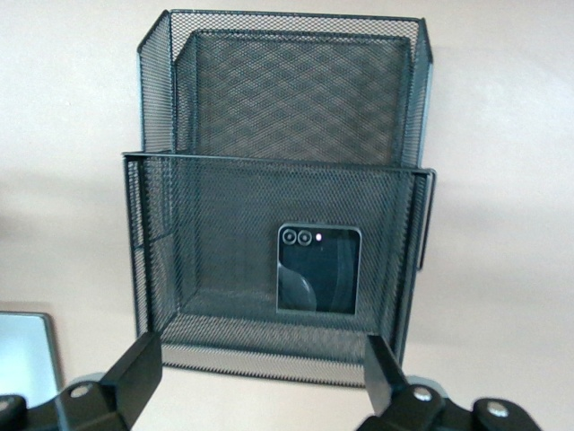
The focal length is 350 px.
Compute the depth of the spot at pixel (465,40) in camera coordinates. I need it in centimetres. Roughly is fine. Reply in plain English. The camera is separated from the spot at pixel (465,40) by 38 cm.
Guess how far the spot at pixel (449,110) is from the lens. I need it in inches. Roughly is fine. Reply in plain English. The camera sees the spot at pixel (449,110) at a depth of 16 in.
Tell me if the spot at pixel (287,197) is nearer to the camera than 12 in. No.
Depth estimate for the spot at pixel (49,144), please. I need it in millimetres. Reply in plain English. From the viewpoint of this photo, the spot at pixel (49,144) is 448 mm away.
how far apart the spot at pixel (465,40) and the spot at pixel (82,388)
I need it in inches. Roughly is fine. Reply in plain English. The spot at pixel (82,388) lies at a distance from the spot at pixel (465,40) of about 18 in.
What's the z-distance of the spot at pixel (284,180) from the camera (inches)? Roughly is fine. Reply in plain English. Relative to the camera, the spot at pixel (284,180) sits at a depth of 17 in.
